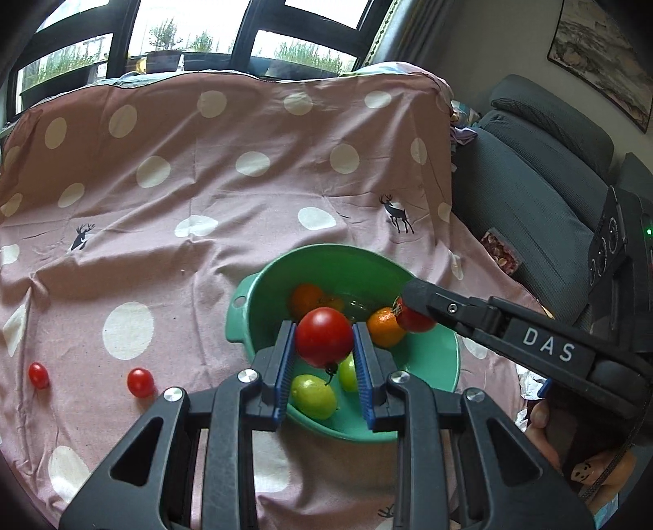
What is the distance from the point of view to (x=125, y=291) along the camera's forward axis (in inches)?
8.71

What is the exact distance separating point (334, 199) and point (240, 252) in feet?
0.83

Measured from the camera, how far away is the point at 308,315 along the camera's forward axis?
0.380 ft

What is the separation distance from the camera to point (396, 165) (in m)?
0.52

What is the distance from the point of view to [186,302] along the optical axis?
23.9 centimetres

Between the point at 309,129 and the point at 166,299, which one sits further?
the point at 309,129

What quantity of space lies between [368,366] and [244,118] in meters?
0.54

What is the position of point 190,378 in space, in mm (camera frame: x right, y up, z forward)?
(-124, -101, 186)

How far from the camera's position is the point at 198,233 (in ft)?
1.02

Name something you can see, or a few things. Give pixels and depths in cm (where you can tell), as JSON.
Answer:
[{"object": "snack packet", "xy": [500, 255], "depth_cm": 50.7}, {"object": "pink polka-dot cloth", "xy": [204, 184], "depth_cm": 38.5}, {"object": "round red tomato", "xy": [325, 336], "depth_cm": 10.6}, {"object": "grey sofa", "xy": [551, 184]}, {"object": "green bowl", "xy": [359, 261], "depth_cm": 28.4}]

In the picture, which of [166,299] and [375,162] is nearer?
[166,299]

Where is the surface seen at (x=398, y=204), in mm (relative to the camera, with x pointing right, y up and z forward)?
(159, 140, 531)

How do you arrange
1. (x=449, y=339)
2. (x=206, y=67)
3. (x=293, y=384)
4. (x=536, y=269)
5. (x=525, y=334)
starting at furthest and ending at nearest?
1. (x=206, y=67)
2. (x=536, y=269)
3. (x=449, y=339)
4. (x=293, y=384)
5. (x=525, y=334)

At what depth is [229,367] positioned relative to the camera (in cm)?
19.1

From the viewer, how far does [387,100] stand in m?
0.50

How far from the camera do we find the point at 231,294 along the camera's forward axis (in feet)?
0.79

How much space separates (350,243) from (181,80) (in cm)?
50.2

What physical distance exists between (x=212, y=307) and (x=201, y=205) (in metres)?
0.21
